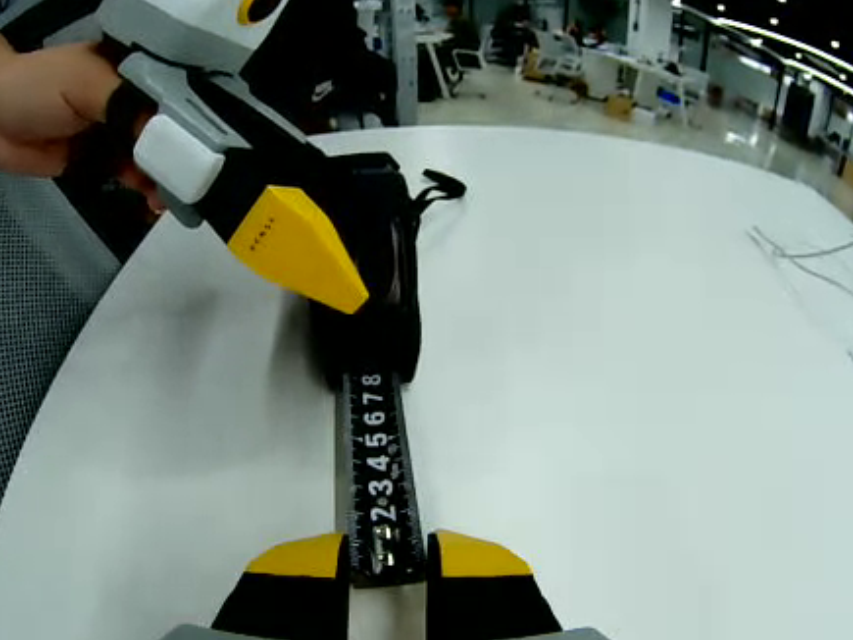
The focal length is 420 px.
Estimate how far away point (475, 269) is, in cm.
25.2
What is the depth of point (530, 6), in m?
4.070
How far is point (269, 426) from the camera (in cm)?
17.2
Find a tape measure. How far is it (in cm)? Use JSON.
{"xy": [381, 505], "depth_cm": 12.0}
